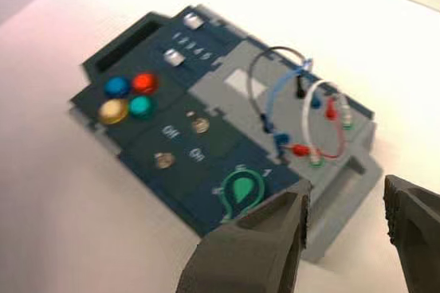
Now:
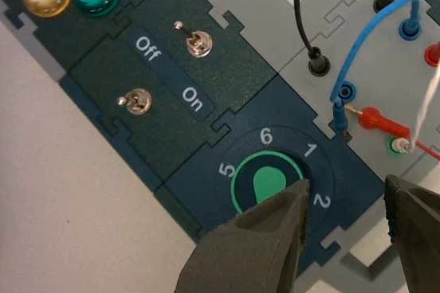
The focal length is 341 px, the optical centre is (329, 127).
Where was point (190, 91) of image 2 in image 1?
[196, 150]
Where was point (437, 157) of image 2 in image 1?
[338, 165]
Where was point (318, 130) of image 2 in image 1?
[271, 161]
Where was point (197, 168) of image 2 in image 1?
[200, 192]
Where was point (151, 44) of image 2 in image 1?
[173, 129]
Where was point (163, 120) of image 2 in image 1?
[180, 169]
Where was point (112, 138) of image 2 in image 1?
[148, 184]
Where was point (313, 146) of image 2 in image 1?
[269, 170]
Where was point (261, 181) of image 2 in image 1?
[238, 186]
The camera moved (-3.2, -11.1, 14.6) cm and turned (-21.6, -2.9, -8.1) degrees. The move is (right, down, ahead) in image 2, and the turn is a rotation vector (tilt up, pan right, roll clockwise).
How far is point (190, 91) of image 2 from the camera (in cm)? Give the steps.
In image 1: (196, 150)
Lens distortion: small
Without the rotation = (196, 150) rotated by (21.6, 2.9, 8.1) degrees = (216, 0)
Shift in y = 0 - 91 = -91 px
Pixels from centre = 0 - 127 = -127 px
Depth = (focal length * move down - pixels from centre * move ahead) / shift = (341 * (-11.1) - (-127) * 14.6) / (-91) = (-3785.1 - (-1854.2)) / (-91) = -1930.9 / (-91) = 21.2 cm
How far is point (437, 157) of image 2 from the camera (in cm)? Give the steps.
In image 1: (338, 165)
Lens distortion: small
Without the rotation = (338, 165) rotated by (21.6, 2.9, 8.1) degrees = (360, 37)
Shift in y = 37 - 157 = -120 px
Pixels from centre = 37 - 127 = -90 px
Depth = (focal length * move down - pixels from centre * move ahead) / shift = (341 * (-11.1) - (-90) * 14.6) / (-120) = (-3785.1 - (-1314)) / (-120) = -2471.1 / (-120) = 20.6 cm
